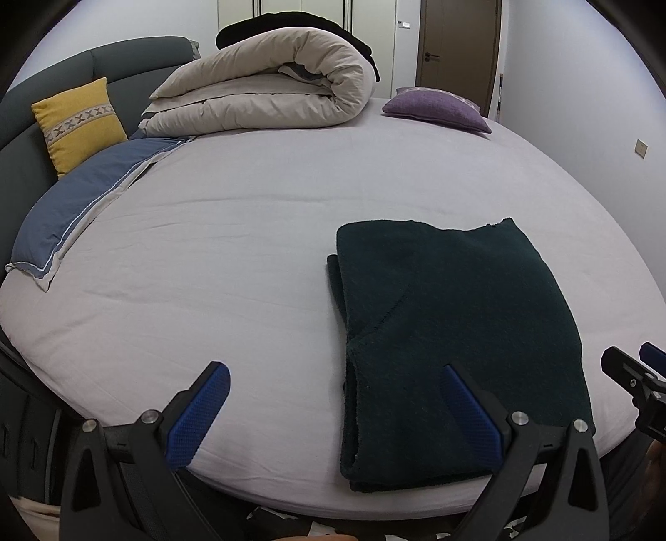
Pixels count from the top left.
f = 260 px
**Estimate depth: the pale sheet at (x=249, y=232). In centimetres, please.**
It's about 32.4cm away.

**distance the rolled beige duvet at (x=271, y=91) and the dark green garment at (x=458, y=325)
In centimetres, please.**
~84.0cm

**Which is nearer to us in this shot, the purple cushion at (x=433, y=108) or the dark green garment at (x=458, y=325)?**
The dark green garment is closer to the camera.

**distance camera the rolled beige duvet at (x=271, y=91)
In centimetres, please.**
Somewhere near 62.0cm.

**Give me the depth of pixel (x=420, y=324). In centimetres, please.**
The depth is 19.3cm.

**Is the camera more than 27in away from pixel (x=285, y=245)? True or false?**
False

